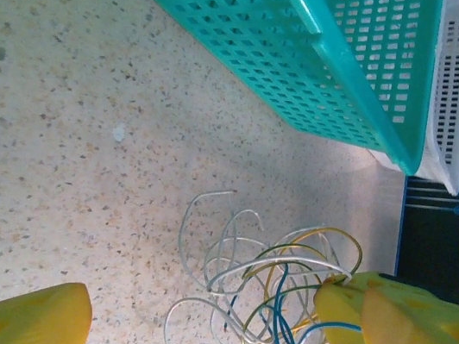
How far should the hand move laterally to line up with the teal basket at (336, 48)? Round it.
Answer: 5 centimeters right.
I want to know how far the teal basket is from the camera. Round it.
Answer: About 14 centimeters.
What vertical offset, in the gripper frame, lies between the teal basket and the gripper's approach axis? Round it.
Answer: 6 centimeters up.
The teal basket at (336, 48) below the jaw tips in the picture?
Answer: No.
